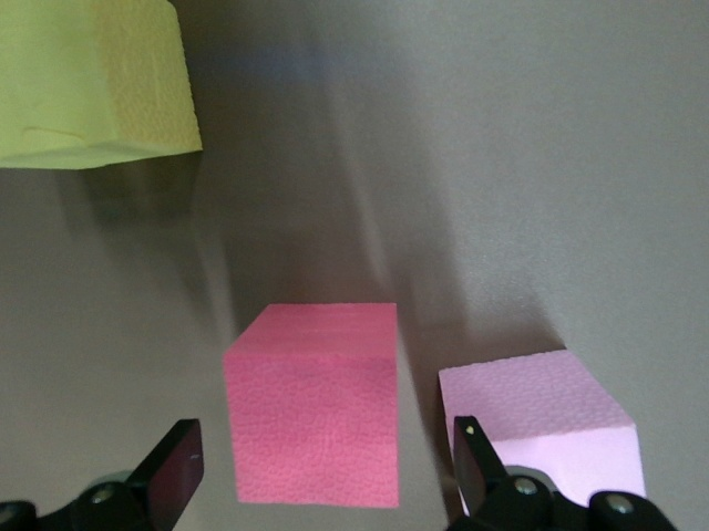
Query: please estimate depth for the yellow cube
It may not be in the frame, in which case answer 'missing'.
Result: 132 millimetres or so.
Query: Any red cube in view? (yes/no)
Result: yes
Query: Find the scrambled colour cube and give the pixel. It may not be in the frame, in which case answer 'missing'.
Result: missing
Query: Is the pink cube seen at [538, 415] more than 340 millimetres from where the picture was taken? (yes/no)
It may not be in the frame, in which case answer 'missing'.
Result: no
